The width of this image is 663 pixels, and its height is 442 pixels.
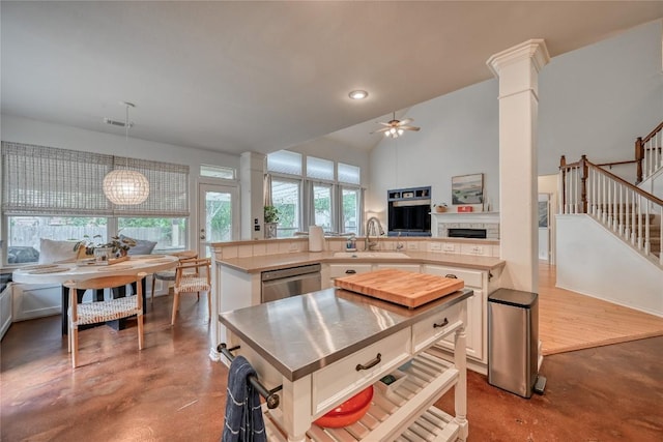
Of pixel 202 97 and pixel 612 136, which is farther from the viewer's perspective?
pixel 612 136

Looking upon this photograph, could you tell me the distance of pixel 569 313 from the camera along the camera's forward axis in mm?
3281

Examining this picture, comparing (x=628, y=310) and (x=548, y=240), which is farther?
(x=548, y=240)

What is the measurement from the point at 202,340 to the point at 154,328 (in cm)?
71

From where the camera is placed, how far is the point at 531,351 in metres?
1.81

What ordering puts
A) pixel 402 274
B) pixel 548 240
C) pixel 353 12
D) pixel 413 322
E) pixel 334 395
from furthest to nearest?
pixel 548 240, pixel 353 12, pixel 402 274, pixel 413 322, pixel 334 395

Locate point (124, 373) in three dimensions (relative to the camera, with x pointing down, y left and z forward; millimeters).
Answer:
(1206, 1637, 2123)

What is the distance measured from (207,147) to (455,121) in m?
5.82

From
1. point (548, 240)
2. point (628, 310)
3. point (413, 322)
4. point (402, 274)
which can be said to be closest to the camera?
point (413, 322)

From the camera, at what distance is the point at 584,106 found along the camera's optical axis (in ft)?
17.5

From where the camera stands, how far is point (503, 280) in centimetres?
213

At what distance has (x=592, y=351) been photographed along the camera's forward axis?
2.40m

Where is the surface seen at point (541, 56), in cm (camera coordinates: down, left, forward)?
(-129, -164, 209)

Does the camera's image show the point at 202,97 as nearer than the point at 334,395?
No

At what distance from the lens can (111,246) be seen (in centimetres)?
300

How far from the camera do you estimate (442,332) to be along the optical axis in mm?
1164

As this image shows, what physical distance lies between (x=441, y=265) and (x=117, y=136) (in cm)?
481

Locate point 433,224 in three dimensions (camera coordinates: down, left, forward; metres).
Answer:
(0.08, -2.71, 7.12)

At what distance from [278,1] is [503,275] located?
2.49m

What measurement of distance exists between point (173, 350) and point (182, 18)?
2.67 meters

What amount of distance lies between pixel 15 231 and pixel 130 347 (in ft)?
8.07

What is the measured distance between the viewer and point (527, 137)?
200cm

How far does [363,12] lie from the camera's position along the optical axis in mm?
1678
